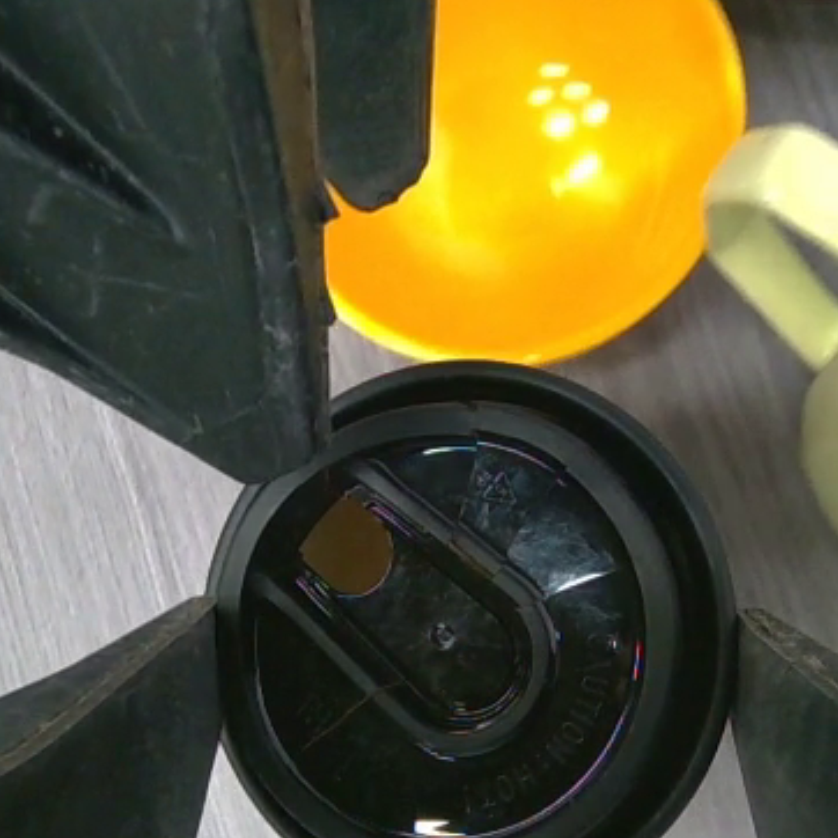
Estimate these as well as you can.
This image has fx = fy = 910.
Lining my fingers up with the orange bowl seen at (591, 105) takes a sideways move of 2.8 centimeters to the right.
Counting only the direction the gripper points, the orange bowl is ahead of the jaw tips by 14.8 centimeters.
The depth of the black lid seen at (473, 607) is 13.9 centimeters.
